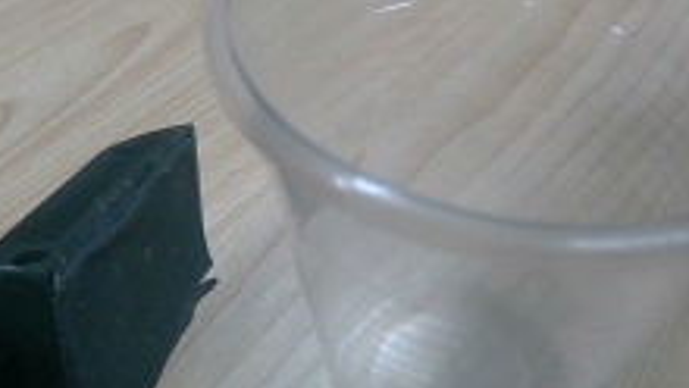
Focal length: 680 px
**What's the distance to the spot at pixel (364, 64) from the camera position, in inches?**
4.3 inches

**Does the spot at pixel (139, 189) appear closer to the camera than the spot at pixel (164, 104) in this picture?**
Yes

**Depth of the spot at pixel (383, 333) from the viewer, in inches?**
3.1 inches

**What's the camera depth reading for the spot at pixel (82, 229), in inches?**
2.9 inches

